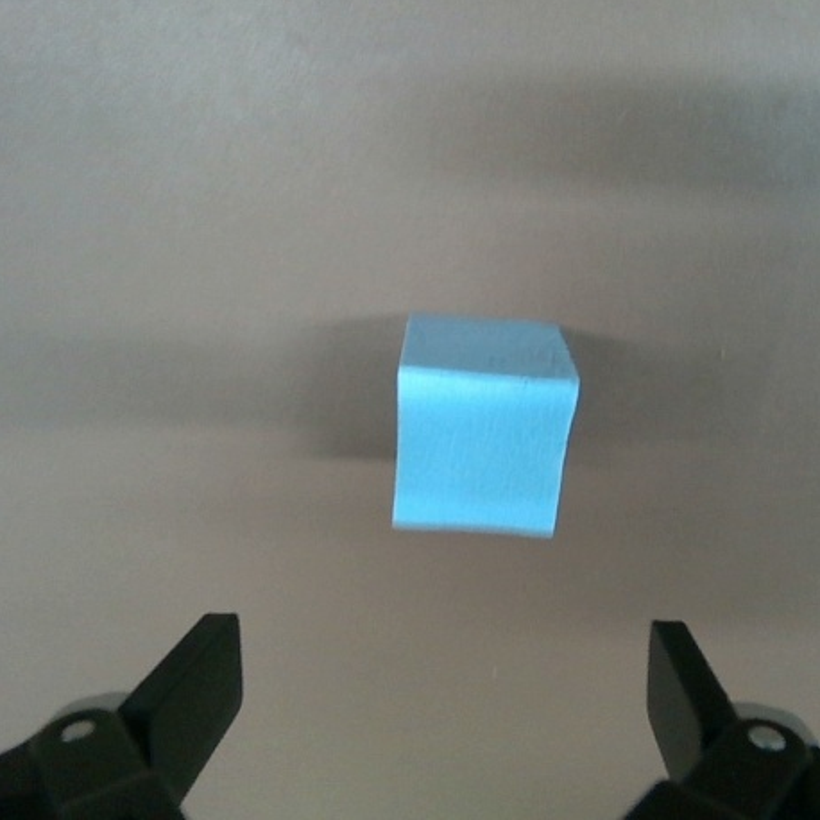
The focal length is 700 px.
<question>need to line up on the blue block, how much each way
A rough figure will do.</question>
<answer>right 1 cm and up 6 cm</answer>
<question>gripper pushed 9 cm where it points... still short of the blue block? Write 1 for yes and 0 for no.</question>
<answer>0</answer>
